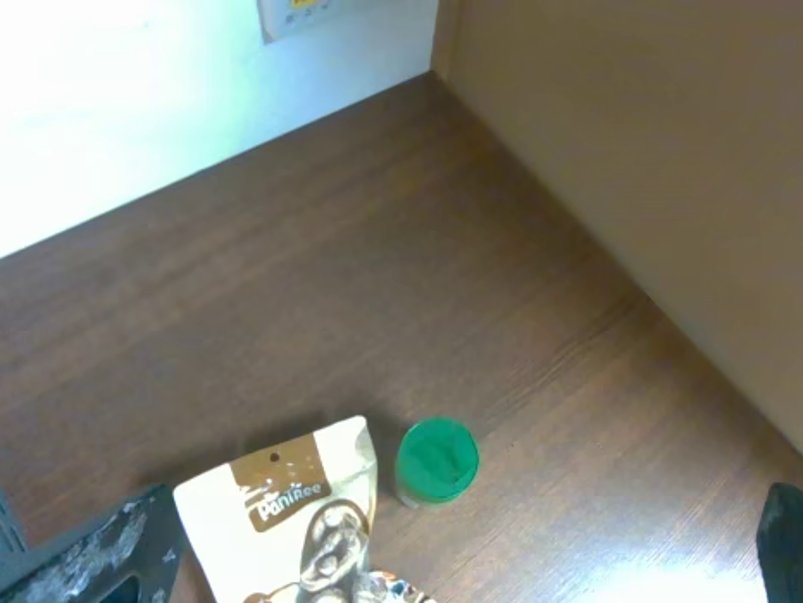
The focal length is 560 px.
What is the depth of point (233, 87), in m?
0.564
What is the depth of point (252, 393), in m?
0.525
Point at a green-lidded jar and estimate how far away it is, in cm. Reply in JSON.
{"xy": [438, 450], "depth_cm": 45.3}
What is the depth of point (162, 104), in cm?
52.5
